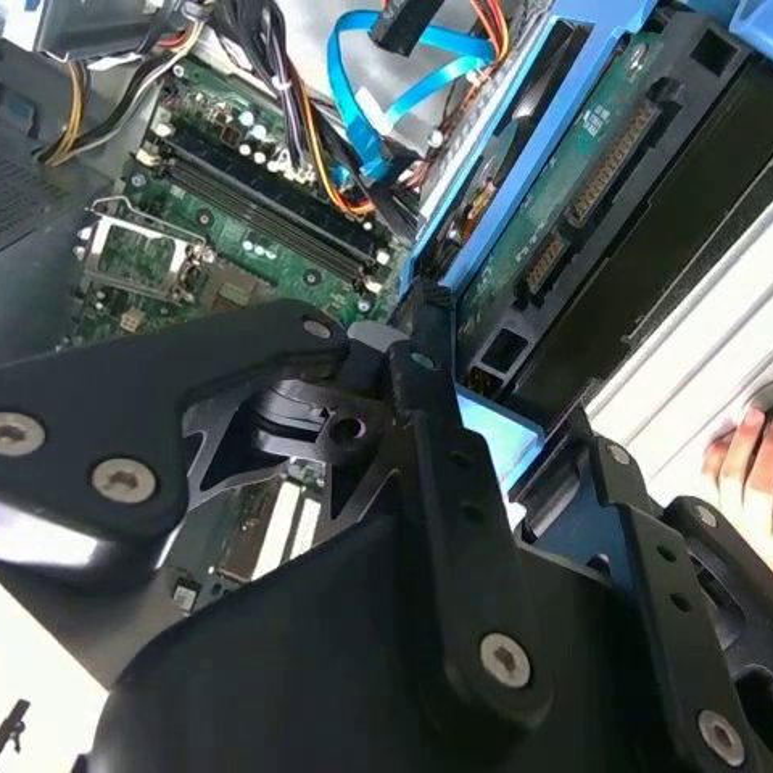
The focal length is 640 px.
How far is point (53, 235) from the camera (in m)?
0.345
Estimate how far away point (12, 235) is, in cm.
30.6
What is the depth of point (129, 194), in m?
0.387
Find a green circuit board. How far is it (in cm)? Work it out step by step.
Pixel: (582, 153)
Edges: (474, 334), (661, 40)
Size in the image = sqrt((661 - 474)^2 + (334 - 40)^2) = 348 px
True size ≈ 6.2 cm
Depth = focal length * true size / size in the image = 640 * 6.2 / 348 = 11.4 cm
